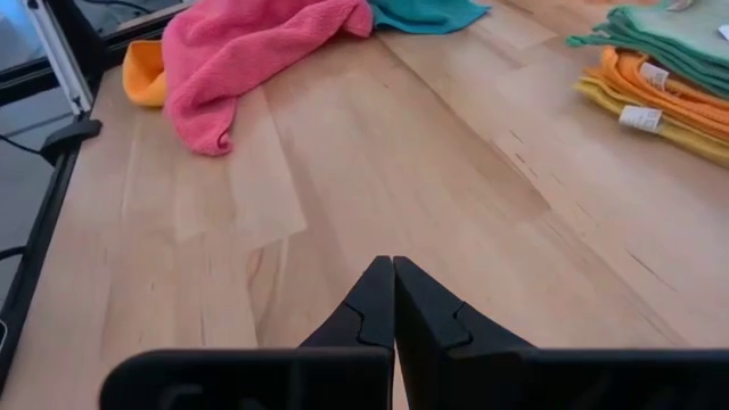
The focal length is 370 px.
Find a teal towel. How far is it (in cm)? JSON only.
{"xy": [422, 22], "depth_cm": 39.8}
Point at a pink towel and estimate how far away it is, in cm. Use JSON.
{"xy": [234, 40], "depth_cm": 35.6}
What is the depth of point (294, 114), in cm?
33.7
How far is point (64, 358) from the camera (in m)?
0.215
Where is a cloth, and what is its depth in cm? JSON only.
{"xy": [142, 67], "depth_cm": 39.7}
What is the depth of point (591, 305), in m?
0.177
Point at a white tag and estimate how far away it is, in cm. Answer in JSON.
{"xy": [639, 117], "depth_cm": 23.2}
